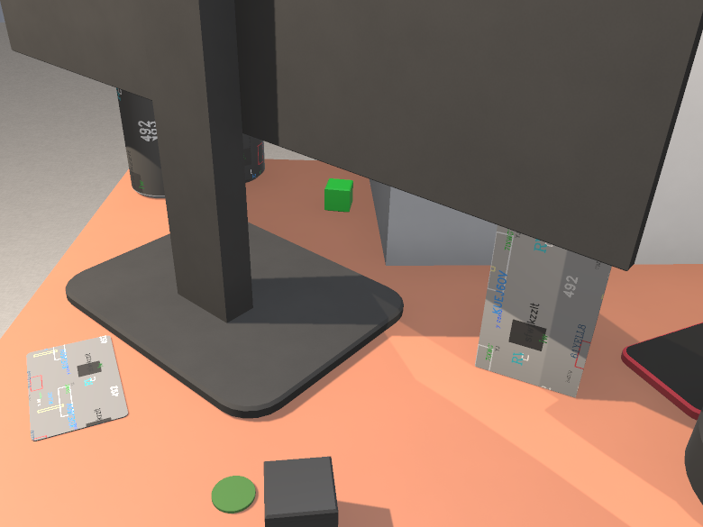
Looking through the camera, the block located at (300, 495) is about 30.9 centimetres away.
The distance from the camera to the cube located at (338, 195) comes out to 62.7 centimetres.
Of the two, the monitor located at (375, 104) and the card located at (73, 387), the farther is the card.
